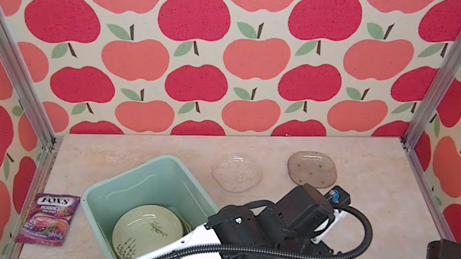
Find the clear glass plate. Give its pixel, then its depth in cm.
(235, 169), 115.4 cm
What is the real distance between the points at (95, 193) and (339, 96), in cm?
77.1
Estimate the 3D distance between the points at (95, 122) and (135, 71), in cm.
24.8
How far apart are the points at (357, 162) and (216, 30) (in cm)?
58.4
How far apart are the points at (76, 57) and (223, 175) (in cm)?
53.2
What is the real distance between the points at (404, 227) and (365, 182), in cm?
16.8
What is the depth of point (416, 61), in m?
1.060
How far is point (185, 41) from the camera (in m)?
1.024
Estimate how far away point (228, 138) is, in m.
1.241
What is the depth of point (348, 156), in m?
1.182
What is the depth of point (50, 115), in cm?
120.5
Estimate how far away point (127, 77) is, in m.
1.105
